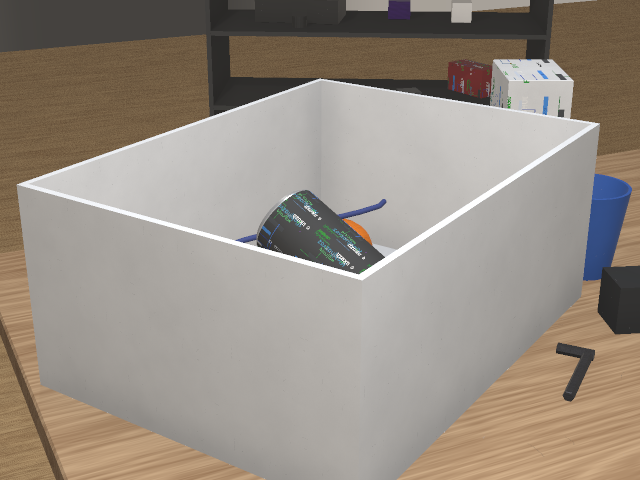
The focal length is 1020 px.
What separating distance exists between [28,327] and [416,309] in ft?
1.327

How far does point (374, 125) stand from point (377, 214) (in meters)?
0.096

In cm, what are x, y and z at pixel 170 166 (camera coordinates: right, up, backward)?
(-13.0, 6.4, -88.0)

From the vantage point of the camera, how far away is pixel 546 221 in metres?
0.839

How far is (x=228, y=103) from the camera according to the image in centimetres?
266.8

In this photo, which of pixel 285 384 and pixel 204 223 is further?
pixel 204 223

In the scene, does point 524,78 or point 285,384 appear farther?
point 524,78

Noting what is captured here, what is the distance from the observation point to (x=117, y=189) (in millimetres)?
832

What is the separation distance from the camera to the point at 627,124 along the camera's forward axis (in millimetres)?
3922

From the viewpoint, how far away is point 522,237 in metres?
0.801

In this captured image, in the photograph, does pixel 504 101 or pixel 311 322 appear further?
pixel 504 101

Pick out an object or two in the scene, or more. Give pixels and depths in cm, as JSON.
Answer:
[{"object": "hex key", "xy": [579, 369], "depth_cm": 82.2}]

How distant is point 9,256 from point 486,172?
49.5 cm

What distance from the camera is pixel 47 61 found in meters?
4.929

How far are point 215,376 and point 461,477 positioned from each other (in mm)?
183

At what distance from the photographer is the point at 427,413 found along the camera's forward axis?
0.719 metres

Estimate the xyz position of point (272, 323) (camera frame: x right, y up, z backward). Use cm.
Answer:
(-3.0, -5.3, -64.7)

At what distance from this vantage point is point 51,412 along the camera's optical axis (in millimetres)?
777
